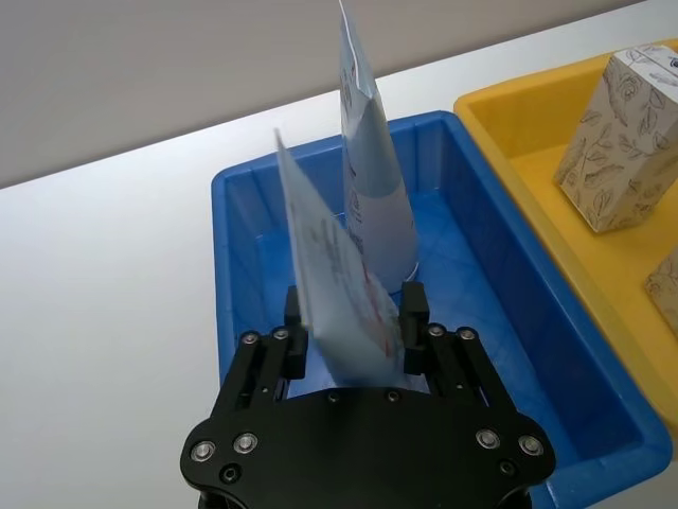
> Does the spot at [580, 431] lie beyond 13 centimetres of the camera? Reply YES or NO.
YES.
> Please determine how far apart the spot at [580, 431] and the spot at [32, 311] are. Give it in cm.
39.4
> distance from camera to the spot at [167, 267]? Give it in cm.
34.0
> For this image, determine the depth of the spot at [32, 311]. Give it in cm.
33.4
